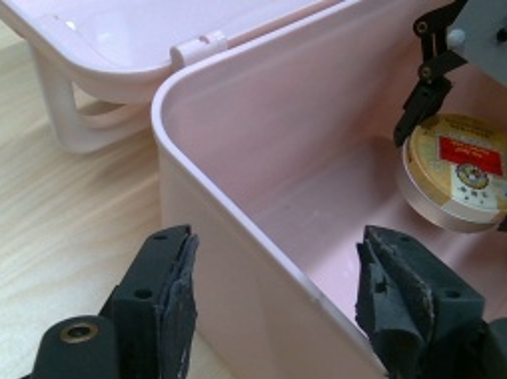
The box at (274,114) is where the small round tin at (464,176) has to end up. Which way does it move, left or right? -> left
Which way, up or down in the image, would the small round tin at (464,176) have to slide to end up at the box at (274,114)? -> up
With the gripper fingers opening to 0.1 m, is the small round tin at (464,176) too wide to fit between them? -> nope
